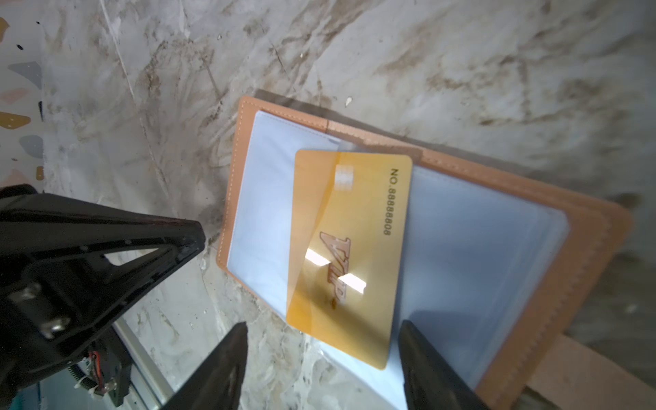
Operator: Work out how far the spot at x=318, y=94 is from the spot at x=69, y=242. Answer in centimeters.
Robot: 13 cm
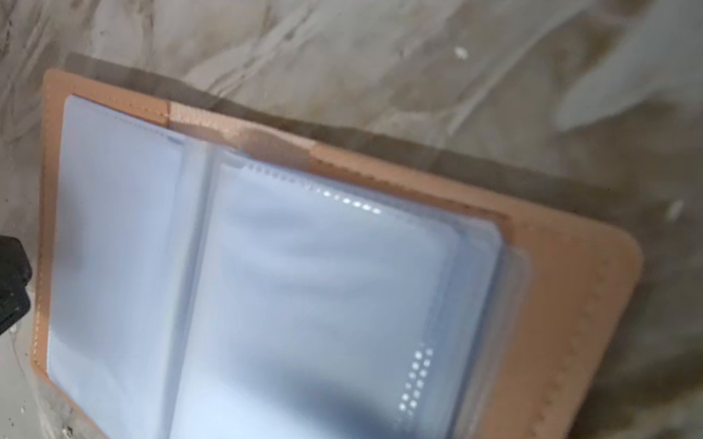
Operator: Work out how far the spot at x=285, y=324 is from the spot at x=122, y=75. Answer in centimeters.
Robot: 9 cm
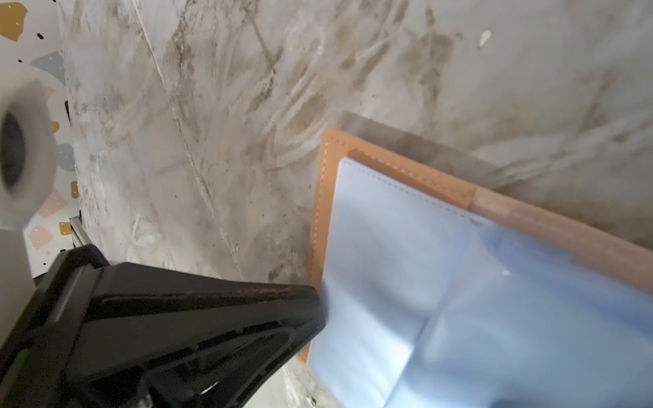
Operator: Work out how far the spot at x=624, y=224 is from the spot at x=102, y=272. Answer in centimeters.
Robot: 16 cm
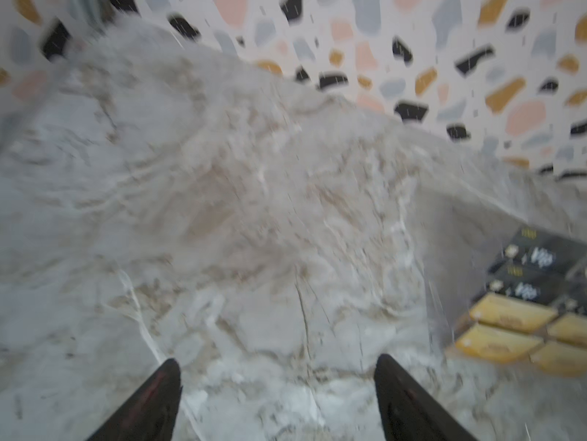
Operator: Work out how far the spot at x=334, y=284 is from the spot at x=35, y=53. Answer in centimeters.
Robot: 47 cm
